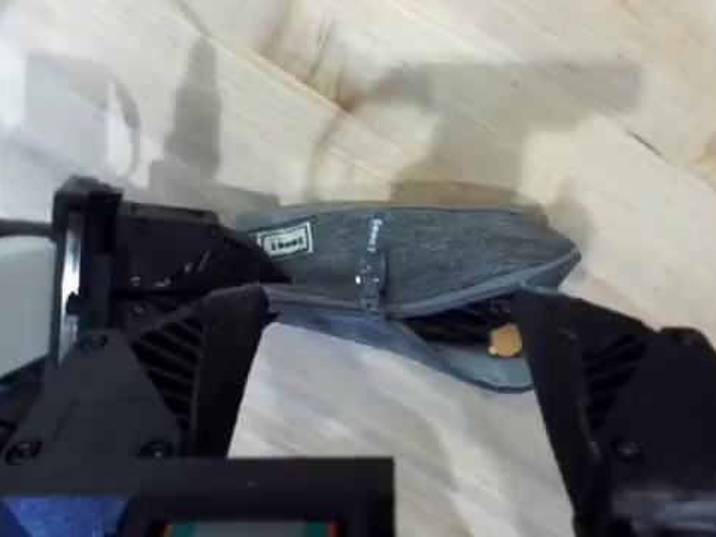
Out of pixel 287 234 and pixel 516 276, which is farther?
pixel 287 234

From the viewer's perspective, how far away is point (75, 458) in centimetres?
10.8

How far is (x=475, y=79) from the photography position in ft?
1.157

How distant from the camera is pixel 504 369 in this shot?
33.8cm

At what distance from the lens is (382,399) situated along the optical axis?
0.423m

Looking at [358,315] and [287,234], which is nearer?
[358,315]

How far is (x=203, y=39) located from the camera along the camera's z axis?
14.43 inches

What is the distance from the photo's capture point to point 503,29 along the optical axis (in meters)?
0.342

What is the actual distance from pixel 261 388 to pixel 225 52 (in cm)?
24.7

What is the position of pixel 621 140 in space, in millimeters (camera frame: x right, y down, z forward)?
(174, -85, 351)

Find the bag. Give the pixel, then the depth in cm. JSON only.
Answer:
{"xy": [409, 261], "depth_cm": 31.8}

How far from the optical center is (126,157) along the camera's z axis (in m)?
0.395

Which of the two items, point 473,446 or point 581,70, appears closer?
point 581,70

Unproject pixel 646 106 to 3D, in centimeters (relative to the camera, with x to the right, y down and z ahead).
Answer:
(18.8, -10.5, 34.4)

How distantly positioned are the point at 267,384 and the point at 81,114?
9.34 inches

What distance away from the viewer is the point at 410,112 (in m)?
0.363

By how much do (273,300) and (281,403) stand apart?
152 mm

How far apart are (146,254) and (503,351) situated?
213mm
